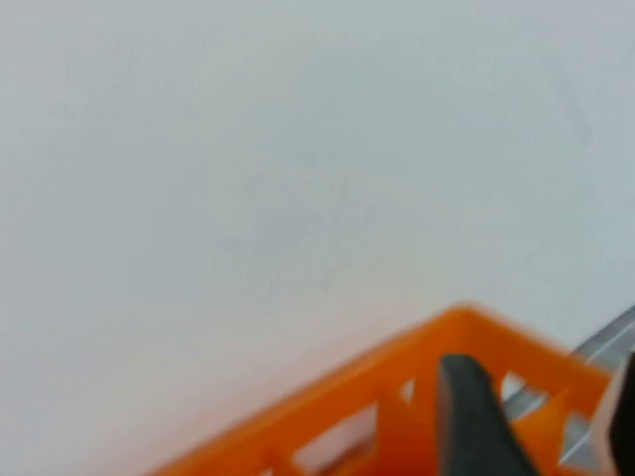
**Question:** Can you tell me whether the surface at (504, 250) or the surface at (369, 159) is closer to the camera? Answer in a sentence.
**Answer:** Pretty sure it's the surface at (369, 159).

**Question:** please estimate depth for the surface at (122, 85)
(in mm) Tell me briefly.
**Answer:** Roughly 192mm.

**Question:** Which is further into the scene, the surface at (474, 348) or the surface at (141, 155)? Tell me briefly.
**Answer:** The surface at (474, 348).

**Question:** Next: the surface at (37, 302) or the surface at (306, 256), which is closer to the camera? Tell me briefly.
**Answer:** The surface at (37, 302), I think.

